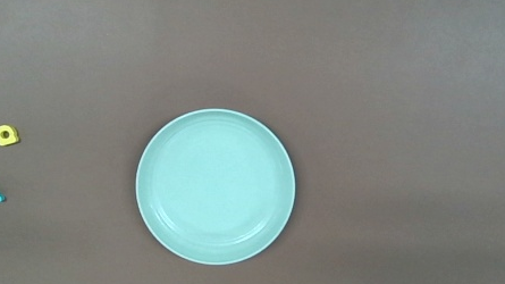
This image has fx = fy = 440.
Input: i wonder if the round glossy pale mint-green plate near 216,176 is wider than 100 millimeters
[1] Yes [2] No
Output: 1
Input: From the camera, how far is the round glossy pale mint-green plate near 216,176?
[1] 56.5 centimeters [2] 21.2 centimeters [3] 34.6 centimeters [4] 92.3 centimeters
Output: 1
